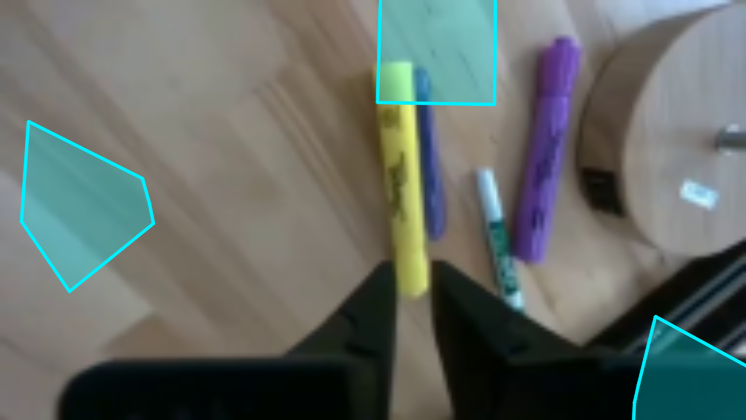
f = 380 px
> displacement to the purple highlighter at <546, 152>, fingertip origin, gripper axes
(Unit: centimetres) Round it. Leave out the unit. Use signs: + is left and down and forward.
[-8, -1, 11]
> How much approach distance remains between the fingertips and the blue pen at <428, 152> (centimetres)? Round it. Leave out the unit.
10
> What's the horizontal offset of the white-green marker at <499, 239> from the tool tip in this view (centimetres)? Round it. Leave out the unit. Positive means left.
-6
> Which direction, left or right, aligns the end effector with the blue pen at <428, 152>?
right
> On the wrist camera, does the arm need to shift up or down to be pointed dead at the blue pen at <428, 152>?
up
